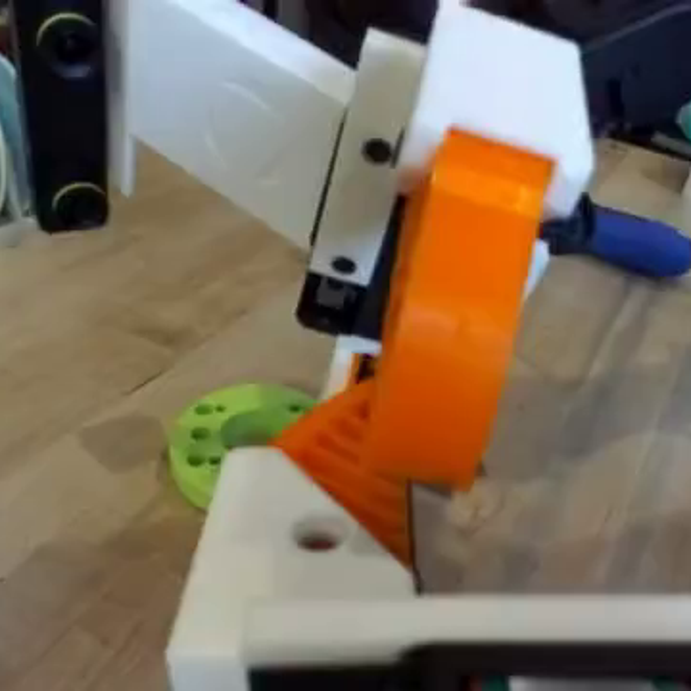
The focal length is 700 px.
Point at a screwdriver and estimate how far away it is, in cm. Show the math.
Location: (632, 233)
Endpoints: (619, 265), (631, 215)
Span in pixels = sqrt((631 - 619)^2 + (265 - 215)^2) = 51 px
Physical span ≈ 4.6 cm
Distance = focal length * physical span / span in pixels = 700 * 4.6 / 51 = 63.1 cm
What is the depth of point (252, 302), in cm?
51.2
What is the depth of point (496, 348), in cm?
10.2
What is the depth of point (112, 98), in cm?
23.3
